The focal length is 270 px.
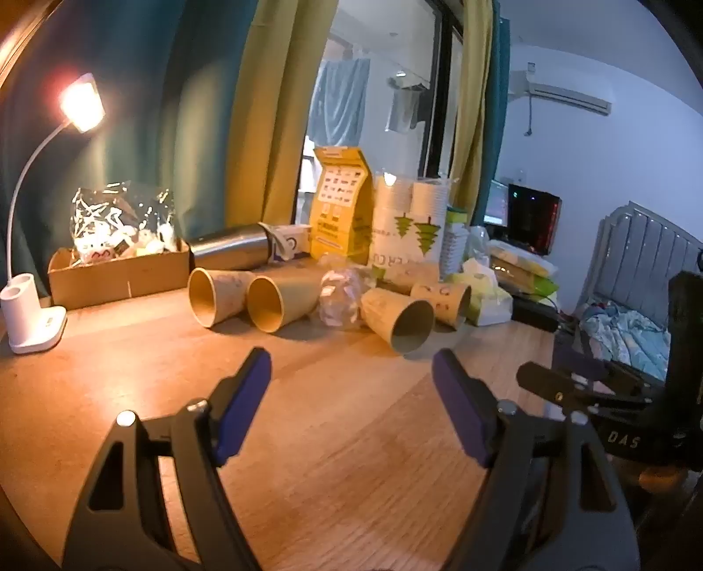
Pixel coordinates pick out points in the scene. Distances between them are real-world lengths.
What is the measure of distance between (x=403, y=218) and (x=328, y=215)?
0.16 metres

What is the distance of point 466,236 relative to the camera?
0.56 metres

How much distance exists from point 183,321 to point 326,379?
0.707 feet

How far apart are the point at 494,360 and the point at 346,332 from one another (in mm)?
202

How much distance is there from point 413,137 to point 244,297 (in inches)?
87.66

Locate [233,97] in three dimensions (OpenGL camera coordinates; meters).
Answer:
(-0.250, 0.419, -0.442)

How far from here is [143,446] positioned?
0.174ft

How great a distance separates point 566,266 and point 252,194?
2515 millimetres

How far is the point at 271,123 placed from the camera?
1.803ft

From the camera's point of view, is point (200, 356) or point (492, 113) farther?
point (492, 113)

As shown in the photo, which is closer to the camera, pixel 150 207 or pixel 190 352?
pixel 190 352

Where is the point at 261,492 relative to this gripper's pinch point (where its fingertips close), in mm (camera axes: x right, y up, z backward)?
(-58, -101, -6)

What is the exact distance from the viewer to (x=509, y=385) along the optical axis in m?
0.26

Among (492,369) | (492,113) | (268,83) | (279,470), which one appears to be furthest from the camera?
(492,113)

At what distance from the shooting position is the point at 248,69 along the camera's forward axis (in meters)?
0.42

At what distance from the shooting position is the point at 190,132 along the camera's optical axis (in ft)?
1.44

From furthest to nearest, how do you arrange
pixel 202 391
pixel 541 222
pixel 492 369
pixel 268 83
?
pixel 541 222
pixel 268 83
pixel 492 369
pixel 202 391

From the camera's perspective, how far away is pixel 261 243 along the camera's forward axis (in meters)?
0.49

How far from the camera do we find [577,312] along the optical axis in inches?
69.50

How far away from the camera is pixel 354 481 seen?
0.15 m

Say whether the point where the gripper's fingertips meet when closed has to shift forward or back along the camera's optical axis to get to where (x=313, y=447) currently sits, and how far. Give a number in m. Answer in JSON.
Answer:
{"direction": "forward", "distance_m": 0.051}

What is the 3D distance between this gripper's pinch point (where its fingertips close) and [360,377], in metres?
0.15

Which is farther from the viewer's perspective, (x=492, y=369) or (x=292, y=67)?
(x=292, y=67)

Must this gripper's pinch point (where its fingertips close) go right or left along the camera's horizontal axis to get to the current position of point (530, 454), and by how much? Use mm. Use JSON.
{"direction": "right", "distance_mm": 49}

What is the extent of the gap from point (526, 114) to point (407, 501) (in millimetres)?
3050

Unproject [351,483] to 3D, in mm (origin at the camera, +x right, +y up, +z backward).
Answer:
(3, -136, -153)

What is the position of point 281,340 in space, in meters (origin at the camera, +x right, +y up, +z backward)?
(-0.079, -0.061, -0.313)
